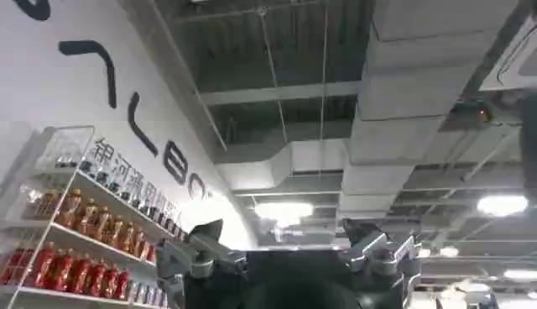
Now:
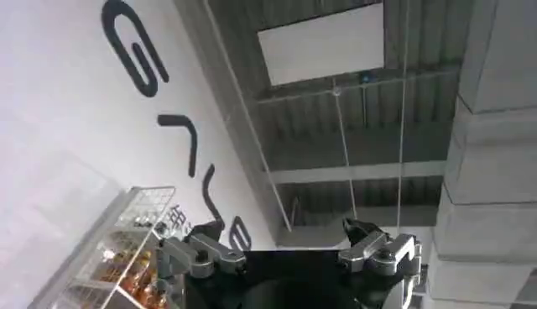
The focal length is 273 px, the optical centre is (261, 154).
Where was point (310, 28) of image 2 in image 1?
out of view
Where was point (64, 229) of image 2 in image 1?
out of view
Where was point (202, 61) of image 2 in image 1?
out of view
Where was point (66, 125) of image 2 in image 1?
out of view
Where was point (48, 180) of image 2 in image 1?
out of view
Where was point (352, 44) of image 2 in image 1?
out of view
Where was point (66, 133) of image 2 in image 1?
out of view
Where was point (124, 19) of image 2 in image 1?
out of view
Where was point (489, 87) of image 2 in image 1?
out of view
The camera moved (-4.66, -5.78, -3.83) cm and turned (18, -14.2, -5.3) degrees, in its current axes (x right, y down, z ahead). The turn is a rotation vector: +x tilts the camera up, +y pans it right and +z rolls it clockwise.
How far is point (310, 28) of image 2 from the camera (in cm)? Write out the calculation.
In image 1: out of view, so can't triangulate
Estimated depth ≈ 140.5 cm
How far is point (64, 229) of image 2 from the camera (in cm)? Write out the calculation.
In image 1: out of view, so can't triangulate
Estimated depth ≈ 78.5 cm
